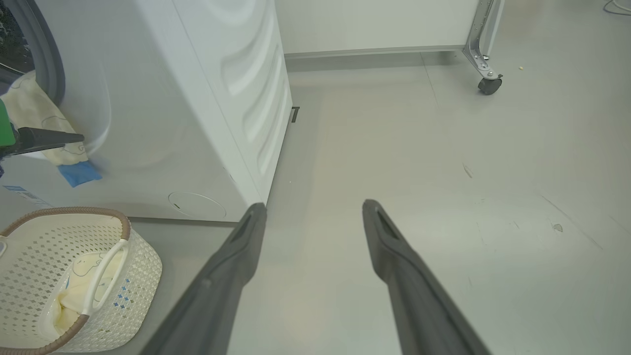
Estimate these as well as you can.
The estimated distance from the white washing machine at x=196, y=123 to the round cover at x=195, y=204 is 0.22m.
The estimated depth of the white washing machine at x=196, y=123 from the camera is 0.30m.
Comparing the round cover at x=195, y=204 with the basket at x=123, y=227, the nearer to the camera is the basket.
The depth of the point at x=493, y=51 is 0.90m.
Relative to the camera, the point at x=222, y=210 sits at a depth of 0.48m.
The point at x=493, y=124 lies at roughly 0.66m from the camera.
